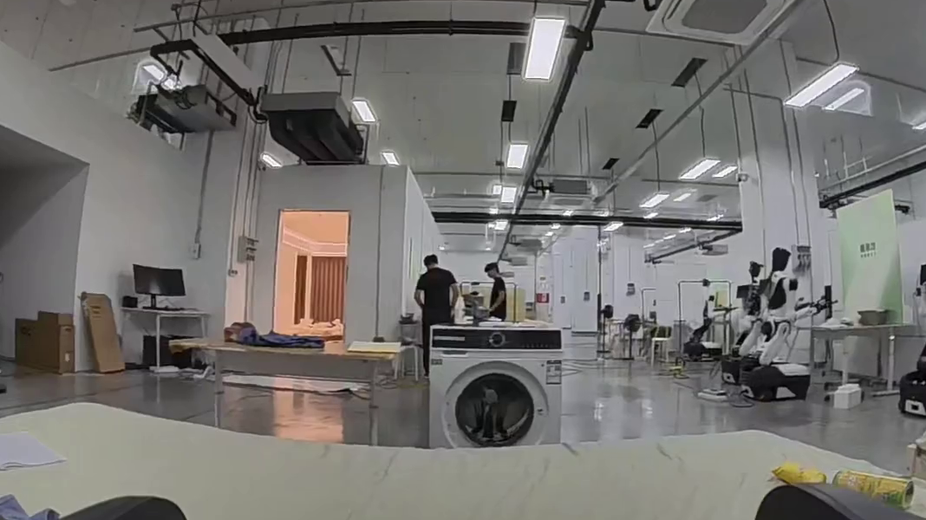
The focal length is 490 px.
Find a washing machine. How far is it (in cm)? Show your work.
Position in the image: (492, 373)
Edges: (429, 384), (560, 384)
Span in pixels = 560 − 429 = 131 px
True span ≈ 58.3 cm
Depth = focal length × true span / span in pixels = 490 × 58.3 / 131 = 218.1 cm
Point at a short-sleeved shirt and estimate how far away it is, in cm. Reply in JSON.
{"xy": [435, 286], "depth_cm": 627.7}
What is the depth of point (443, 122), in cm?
975.1
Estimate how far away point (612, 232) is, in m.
8.511
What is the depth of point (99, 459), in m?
0.730
